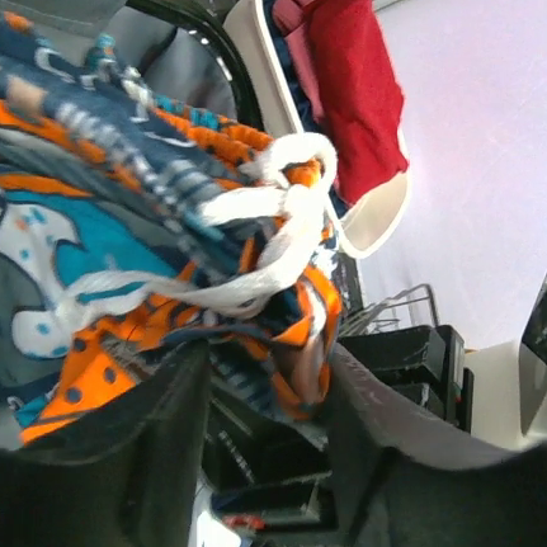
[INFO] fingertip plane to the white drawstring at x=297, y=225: 1.6 cm
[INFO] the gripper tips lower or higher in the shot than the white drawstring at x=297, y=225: lower
